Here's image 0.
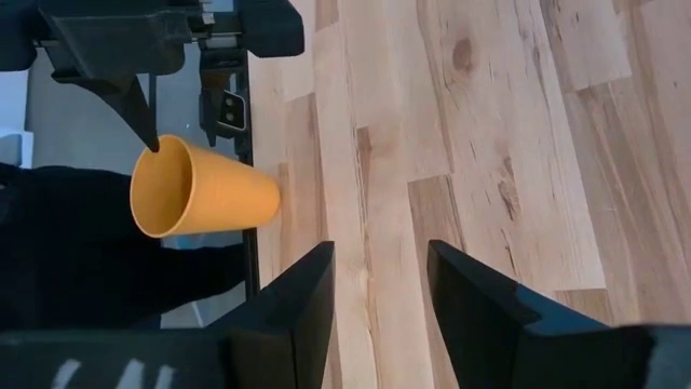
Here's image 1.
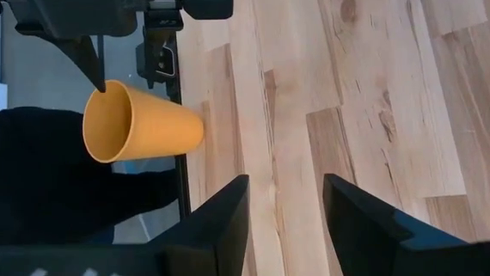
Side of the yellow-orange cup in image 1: left.
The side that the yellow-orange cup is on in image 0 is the left.
